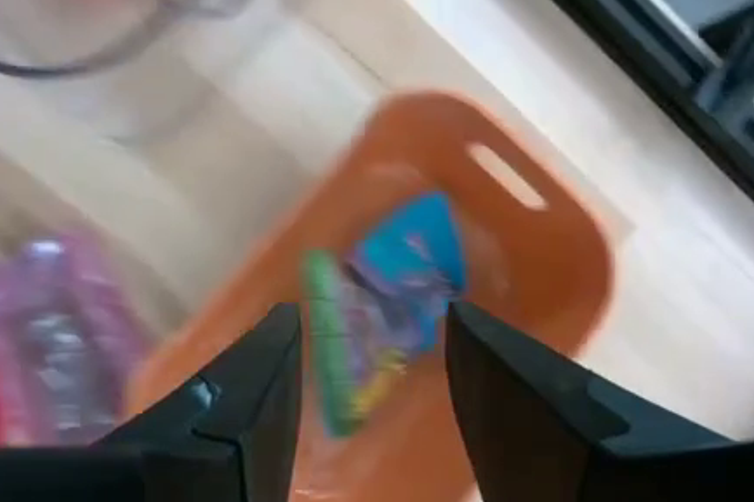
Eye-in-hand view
Input: left or right to line up w/ the orange bin @ [511, 257]?
Output: right
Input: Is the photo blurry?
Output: Yes, the photo is blurry.
Input: Quick check: fingertips to the orange bin @ [511, 257], along the approach axis, how far? Roughly is fine. Say it as you would aloud.
Output: twelve centimetres
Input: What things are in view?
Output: Orange bin, colorful items, pinkish-purple package, dark cable, black gripper fingers, pale wooden surface.
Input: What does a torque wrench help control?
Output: It helps control how tightly a bolt or nut is turned.
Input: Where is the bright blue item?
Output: The bright blue item is in the orange bin, next to a green item.
